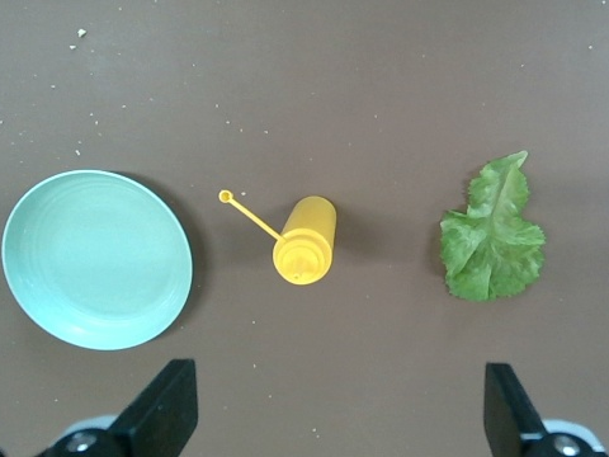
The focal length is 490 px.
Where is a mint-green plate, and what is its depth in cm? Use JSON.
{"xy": [97, 253], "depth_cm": 53.2}
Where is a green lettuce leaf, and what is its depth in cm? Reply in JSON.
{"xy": [491, 246], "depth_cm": 53.0}
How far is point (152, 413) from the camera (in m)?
0.120
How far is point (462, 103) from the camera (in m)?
0.512
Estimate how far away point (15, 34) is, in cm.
49.5
